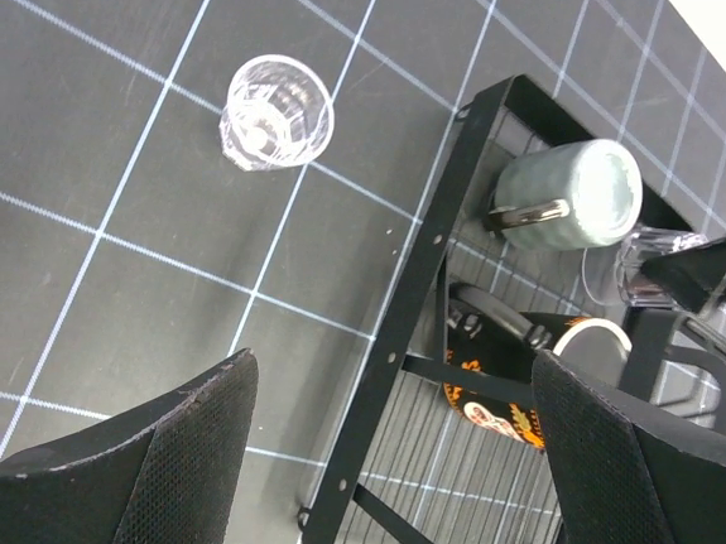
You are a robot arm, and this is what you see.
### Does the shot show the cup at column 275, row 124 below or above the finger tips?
above

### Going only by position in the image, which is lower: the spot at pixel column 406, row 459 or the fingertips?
the spot at pixel column 406, row 459

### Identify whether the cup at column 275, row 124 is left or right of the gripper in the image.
left

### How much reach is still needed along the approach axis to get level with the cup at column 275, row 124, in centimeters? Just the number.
24.2

